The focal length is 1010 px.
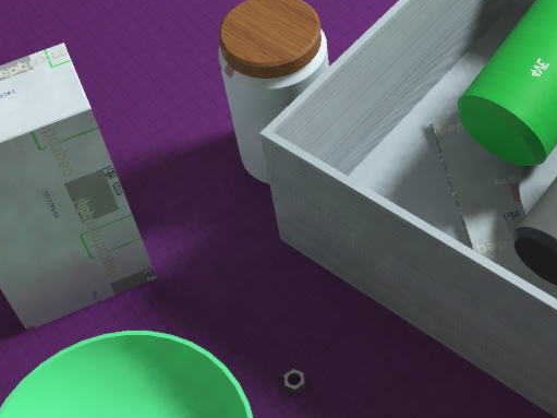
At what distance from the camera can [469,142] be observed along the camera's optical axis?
760mm

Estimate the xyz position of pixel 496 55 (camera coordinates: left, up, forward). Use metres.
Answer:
(-0.152, 0.107, 0.704)

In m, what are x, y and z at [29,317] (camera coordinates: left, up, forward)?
(0.172, -0.075, 0.709)

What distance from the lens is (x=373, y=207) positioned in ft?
2.004

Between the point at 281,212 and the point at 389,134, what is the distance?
129 millimetres

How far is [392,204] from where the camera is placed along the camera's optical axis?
0.601 metres

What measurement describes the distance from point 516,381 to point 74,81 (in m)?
0.330

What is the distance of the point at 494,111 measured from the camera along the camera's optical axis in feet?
2.219

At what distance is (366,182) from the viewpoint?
29.91 inches

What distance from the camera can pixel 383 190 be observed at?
754mm

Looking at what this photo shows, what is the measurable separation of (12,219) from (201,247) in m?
0.159

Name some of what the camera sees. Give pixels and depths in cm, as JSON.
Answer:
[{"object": "jar", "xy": [267, 66], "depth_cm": 66.4}, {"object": "box", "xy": [33, 184], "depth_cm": 61.4}, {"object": "nut", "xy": [292, 375], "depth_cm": 67.3}]

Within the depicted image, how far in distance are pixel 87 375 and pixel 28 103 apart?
0.188 metres

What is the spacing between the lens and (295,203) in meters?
0.682

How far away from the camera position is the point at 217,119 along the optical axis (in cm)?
81.8
